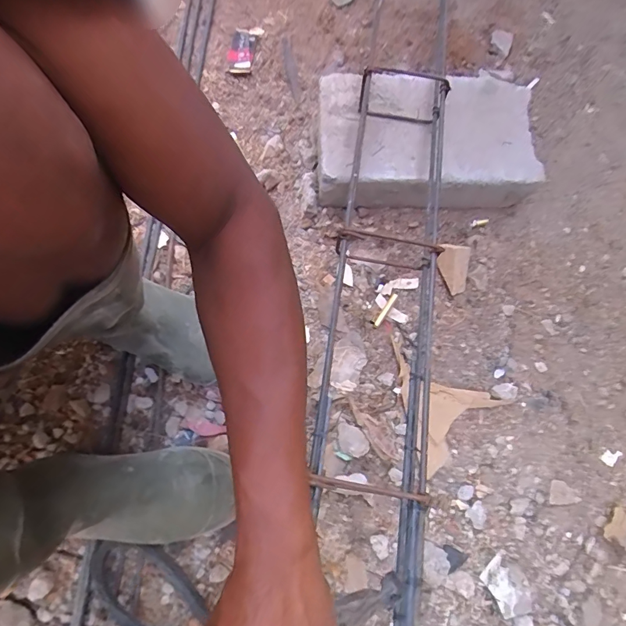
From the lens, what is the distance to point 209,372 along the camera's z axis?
1.700 ft

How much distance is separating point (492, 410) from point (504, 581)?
0.195 meters

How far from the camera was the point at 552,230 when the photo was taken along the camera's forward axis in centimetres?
60.9

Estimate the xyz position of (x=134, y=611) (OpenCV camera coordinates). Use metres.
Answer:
(-0.206, 0.343, 0.462)

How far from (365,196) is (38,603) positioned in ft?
2.188

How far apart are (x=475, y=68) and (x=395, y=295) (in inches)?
17.19

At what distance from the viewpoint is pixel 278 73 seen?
0.711 meters

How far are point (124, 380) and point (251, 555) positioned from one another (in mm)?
361

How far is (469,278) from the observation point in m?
0.596

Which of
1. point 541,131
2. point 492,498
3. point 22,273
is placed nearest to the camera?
point 22,273

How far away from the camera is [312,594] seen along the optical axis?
0.864ft

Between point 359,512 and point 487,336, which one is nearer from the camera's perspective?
point 359,512

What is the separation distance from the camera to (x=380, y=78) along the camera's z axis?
2.018ft

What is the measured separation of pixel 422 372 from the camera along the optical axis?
0.440m

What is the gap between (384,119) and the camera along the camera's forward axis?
0.595 meters

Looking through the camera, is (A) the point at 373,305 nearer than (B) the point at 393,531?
No

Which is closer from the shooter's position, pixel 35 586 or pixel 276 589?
pixel 276 589

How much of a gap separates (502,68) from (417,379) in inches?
22.44

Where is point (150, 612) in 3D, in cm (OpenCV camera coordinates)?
(-18.7, 34.6, 46.3)

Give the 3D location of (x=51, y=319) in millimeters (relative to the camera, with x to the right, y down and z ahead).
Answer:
(-185, 4, 285)

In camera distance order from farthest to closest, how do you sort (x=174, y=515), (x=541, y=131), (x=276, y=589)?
(x=541, y=131) > (x=174, y=515) > (x=276, y=589)

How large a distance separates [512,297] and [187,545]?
545 millimetres

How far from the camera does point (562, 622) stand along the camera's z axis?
0.457 m
